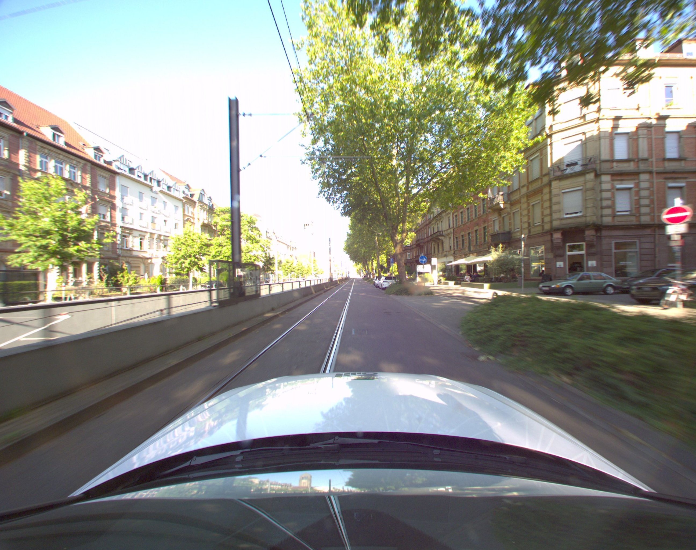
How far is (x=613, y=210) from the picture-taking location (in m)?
19.1

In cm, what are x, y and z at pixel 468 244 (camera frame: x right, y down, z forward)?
(1664, -410, 3737)

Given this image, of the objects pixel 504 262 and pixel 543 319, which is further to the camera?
pixel 504 262

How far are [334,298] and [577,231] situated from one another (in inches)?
760

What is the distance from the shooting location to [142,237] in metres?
37.4

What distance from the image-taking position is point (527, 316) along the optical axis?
495 centimetres

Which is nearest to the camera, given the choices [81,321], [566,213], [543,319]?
[543,319]

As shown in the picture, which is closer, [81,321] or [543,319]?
[543,319]

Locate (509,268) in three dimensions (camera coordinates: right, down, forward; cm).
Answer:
(1225, -36, 2042)

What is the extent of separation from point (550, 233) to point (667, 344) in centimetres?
2248

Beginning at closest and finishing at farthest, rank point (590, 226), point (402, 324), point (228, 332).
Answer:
point (228, 332) < point (402, 324) < point (590, 226)

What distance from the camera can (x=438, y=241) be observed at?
5029 centimetres

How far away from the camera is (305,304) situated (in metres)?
13.8

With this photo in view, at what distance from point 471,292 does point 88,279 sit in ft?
123

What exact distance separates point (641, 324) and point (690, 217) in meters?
9.07

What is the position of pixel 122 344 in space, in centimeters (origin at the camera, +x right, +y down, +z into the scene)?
(-348, 107, 394)

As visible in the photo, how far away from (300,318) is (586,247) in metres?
22.6

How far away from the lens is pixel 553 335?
4.07 m

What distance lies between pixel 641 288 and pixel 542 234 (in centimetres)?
1297

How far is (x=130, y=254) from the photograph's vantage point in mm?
35005

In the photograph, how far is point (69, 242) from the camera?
64.1 ft

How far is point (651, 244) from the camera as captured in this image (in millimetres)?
18996

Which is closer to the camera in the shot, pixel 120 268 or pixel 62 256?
pixel 62 256
